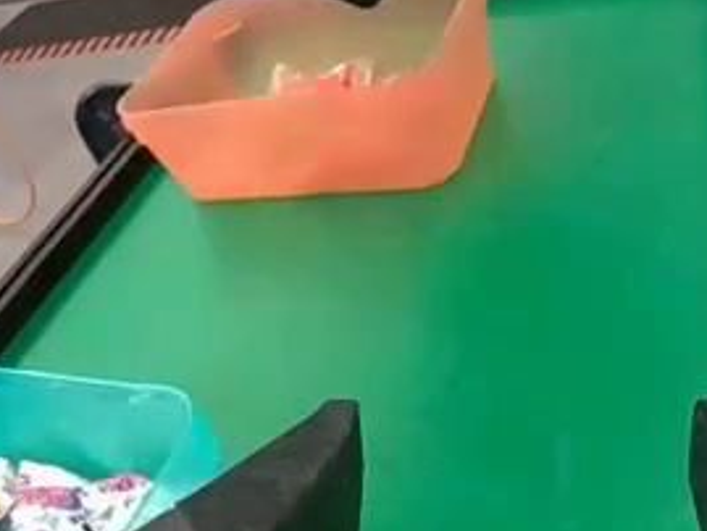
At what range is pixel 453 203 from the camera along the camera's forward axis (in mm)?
420

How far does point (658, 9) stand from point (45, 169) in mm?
2425

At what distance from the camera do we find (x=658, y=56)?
0.449 meters

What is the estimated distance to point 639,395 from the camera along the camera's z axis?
0.975 ft

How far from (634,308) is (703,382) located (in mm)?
46

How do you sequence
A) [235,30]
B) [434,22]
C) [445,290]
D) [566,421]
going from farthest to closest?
[235,30]
[434,22]
[445,290]
[566,421]

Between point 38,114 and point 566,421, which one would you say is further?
point 38,114

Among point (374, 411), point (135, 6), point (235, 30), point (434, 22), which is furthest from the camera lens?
point (135, 6)

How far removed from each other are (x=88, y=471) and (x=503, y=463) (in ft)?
0.567

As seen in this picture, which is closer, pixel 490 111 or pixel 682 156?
pixel 682 156

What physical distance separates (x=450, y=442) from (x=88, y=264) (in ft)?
0.884

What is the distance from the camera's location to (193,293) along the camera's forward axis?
442mm

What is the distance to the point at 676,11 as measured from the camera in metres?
0.475

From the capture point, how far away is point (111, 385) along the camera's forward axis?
0.303 metres

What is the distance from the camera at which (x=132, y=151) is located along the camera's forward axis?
0.550m

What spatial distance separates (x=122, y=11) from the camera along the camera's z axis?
342.5 centimetres

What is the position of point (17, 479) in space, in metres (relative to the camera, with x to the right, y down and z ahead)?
(-0.140, 0.090, 0.372)

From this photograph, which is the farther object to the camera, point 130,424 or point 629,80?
point 629,80

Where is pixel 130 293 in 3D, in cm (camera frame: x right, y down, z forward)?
(-11.5, 1.5, 46.2)

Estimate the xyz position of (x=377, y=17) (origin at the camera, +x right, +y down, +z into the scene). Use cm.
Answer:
(1.5, -14.6, 50.8)

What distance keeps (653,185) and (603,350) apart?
0.325 ft

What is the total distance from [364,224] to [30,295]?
0.619 feet

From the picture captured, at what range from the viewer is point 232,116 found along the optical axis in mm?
438
